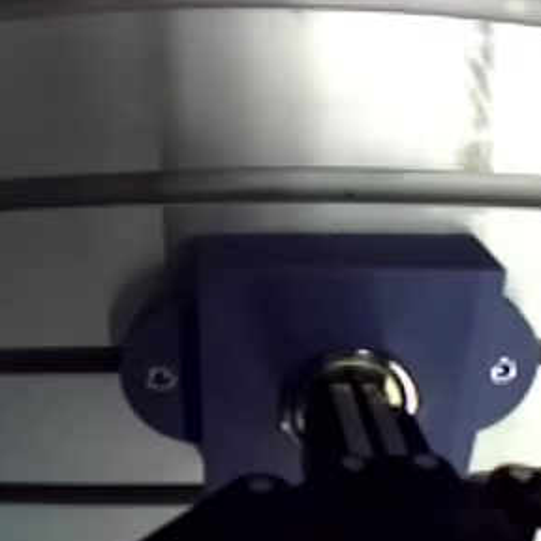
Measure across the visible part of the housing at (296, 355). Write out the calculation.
Actual size ≈ 11.7 cm
Edge pixels: (119, 370), (534, 336)
Size in pixels = √((534 − 119)² + (370 − 336)²) = 416 px
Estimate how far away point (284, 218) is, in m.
0.184
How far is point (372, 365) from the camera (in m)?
0.174
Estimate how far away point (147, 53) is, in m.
0.163
